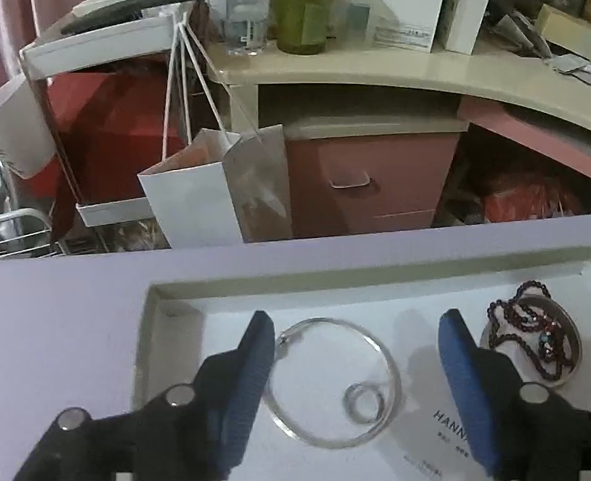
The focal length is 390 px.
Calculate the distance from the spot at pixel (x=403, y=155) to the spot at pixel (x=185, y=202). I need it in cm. 35
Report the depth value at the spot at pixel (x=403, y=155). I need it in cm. 61
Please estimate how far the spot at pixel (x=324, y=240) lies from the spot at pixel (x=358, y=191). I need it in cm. 41
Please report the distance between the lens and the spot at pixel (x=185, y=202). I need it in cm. 47
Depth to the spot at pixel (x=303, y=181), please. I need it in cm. 61
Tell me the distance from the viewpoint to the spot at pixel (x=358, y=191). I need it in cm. 65
